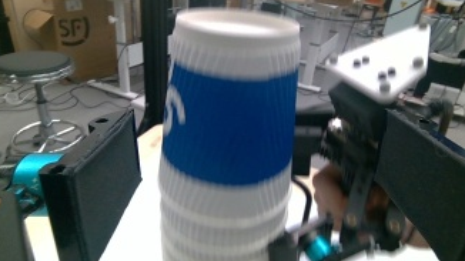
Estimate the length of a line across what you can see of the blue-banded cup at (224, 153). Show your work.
Real size ≈ 7.1 cm
Opposite edges: (161, 149), (291, 158)
Apparent size = sqrt((291 - 161)^2 + (158 - 149)^2) = 130 px
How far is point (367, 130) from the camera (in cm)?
19.7
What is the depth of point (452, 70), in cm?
236.4
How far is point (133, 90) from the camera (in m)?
2.329
